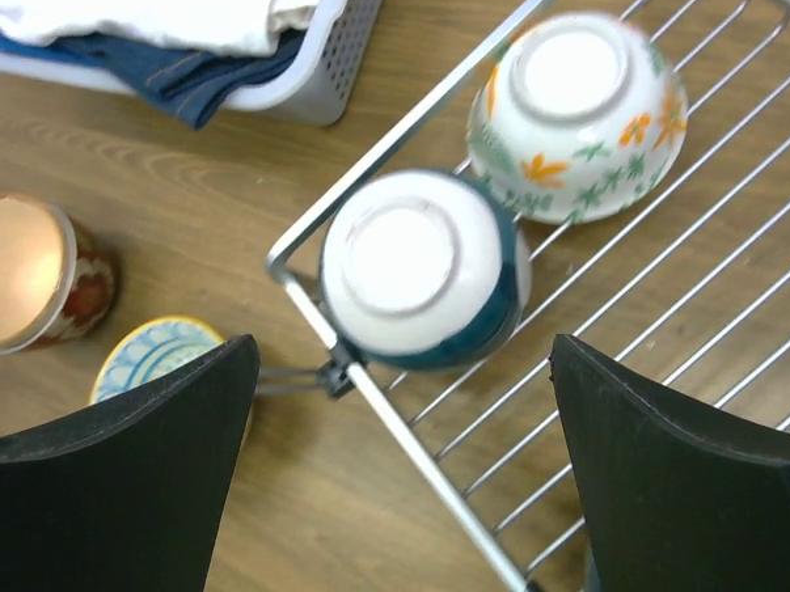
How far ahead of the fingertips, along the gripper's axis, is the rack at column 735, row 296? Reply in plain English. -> About 10.0 cm.
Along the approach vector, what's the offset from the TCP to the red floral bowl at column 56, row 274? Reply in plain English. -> The red floral bowl at column 56, row 274: 15.4 cm.
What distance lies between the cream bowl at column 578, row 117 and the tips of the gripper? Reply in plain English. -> roughly 15.5 cm
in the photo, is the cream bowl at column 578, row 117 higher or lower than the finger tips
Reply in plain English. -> In the photo, the cream bowl at column 578, row 117 appears higher than the finger tips.
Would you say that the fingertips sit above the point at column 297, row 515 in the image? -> Yes.
